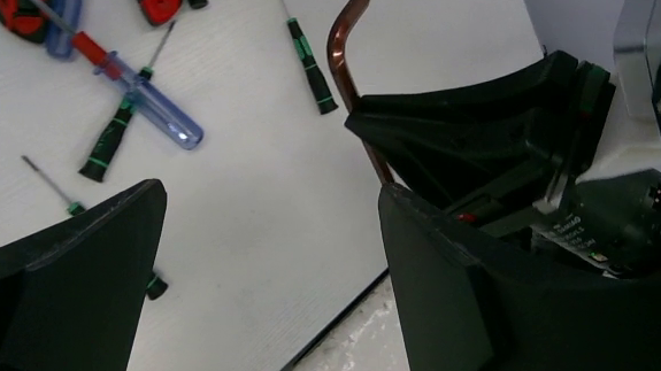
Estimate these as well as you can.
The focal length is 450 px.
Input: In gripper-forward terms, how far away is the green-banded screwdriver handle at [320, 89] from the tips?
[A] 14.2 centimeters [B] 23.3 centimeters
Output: [B] 23.3 centimeters
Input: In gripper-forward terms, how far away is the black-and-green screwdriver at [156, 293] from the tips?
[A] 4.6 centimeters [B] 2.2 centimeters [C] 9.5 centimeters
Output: [A] 4.6 centimeters
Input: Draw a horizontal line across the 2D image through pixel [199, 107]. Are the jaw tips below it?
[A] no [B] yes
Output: [B] yes
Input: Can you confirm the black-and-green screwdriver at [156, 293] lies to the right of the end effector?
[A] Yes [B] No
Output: [B] No
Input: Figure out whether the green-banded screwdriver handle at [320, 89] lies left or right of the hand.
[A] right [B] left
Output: [A] right
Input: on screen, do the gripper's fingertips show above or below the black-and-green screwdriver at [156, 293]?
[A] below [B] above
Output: [B] above
